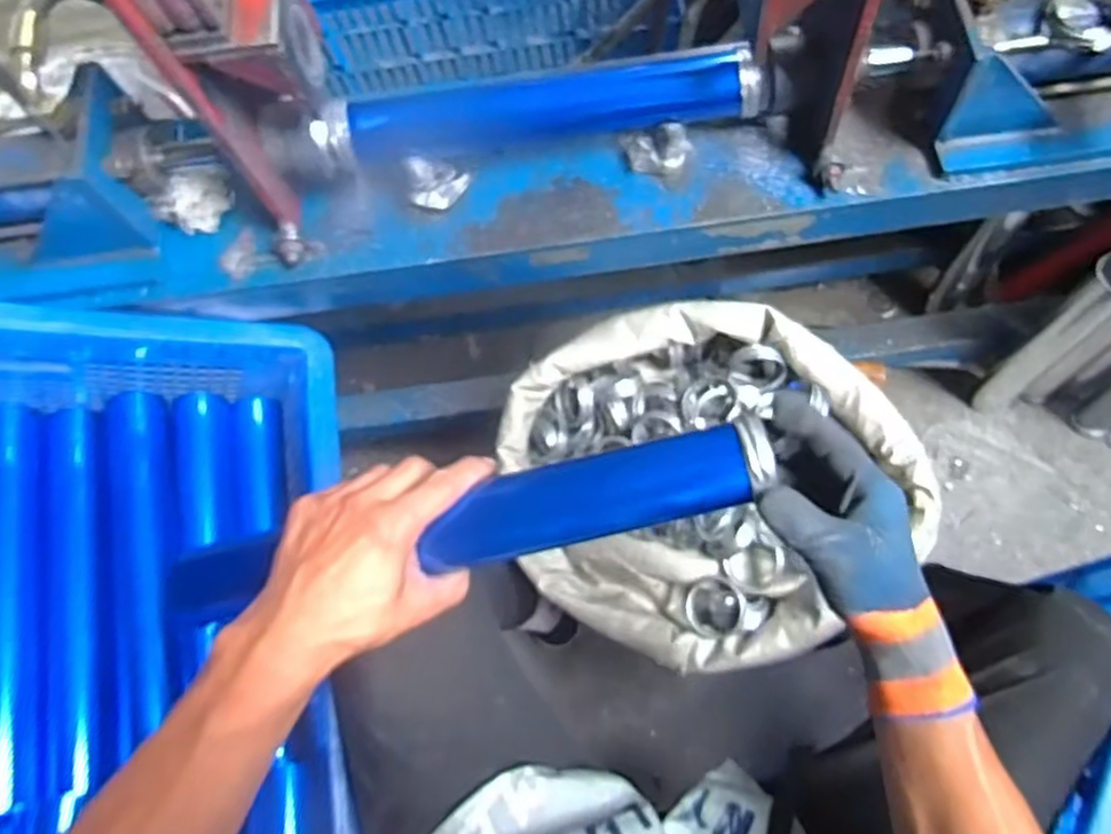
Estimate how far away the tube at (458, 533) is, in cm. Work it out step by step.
Endpoints: (168, 596), (770, 456)
Physical size: about 38.6 cm
Size in pixels = sqrt((770 - 168)^2 + (596 - 456)^2) = 618 px
Focal length: about 750 px
Distance from the camera = focal length * physical size / size in pixels = 750 * 38.6 / 618 = 46.8 cm
